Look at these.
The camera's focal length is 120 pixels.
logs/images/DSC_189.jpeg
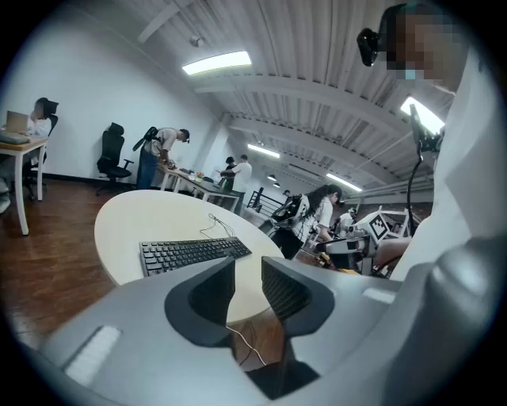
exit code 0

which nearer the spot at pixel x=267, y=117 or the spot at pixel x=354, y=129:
the spot at pixel x=354, y=129
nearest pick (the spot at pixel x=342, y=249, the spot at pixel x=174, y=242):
the spot at pixel x=342, y=249
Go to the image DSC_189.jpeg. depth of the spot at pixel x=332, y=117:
1.6 meters
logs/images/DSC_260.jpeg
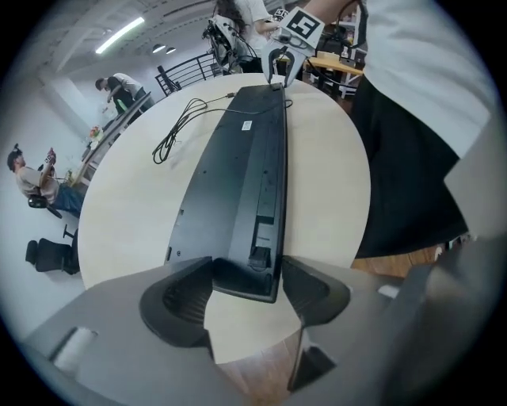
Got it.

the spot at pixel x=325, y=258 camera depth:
0.1 meters
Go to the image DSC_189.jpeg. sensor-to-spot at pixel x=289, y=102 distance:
1.8 meters
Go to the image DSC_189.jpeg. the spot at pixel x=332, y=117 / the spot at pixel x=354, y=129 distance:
0.4 meters
